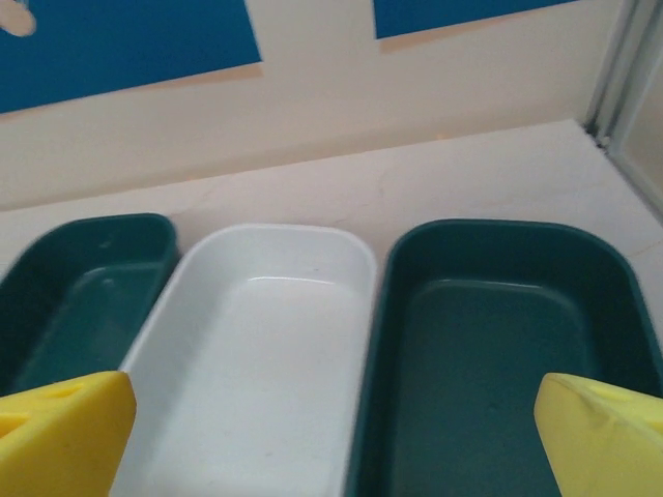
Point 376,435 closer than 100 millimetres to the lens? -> Nope.
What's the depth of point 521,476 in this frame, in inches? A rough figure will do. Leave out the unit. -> 10
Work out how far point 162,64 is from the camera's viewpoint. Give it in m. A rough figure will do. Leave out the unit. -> 0.44
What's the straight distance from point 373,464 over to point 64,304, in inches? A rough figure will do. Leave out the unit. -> 14
